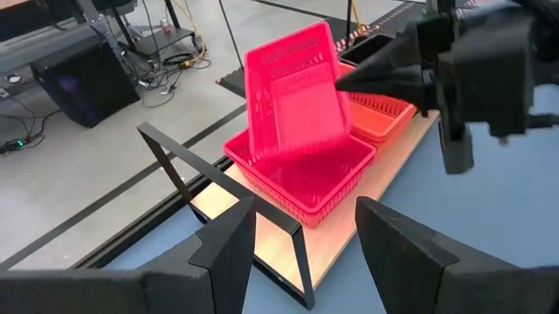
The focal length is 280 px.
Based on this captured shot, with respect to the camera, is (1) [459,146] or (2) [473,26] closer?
(2) [473,26]

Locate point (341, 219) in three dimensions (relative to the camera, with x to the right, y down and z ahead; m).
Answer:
(0.071, 0.070, 0.332)

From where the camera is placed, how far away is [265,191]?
0.334 m

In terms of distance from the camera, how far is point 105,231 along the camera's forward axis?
54.67 inches

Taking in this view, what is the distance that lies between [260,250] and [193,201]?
0.406 ft

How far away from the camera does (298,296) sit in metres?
0.311

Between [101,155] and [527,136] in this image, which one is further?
[101,155]

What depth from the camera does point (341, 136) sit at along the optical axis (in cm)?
31.4

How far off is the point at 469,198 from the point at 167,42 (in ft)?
8.697

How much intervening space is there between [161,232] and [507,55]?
421mm

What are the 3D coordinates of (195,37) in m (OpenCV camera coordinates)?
(-0.794, -1.119, 2.579)

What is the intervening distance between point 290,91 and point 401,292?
0.353 m

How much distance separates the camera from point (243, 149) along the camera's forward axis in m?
0.366

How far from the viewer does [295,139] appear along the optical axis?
355 millimetres

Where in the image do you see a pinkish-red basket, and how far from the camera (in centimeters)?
[293,96], 39.3 centimeters

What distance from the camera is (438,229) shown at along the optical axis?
1.169ft

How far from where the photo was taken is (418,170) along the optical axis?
0.425m

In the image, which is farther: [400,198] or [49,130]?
[49,130]
